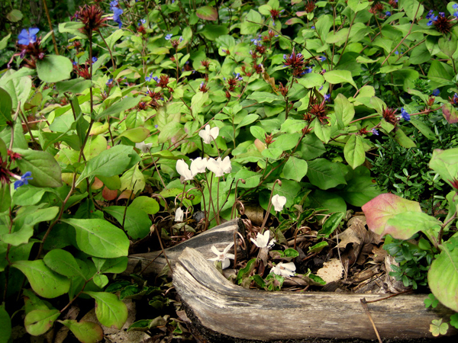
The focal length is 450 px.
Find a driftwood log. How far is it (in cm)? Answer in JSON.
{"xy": [195, 243], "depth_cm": 43.1}
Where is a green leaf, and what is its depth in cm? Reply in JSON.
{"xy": [99, 238], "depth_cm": 37.1}
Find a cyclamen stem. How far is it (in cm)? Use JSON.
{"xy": [269, 204], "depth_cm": 42.3}
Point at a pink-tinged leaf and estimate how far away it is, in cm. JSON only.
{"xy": [386, 210], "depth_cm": 35.4}
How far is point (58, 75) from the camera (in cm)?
30.8
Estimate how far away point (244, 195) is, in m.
0.48
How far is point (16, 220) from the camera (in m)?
0.35
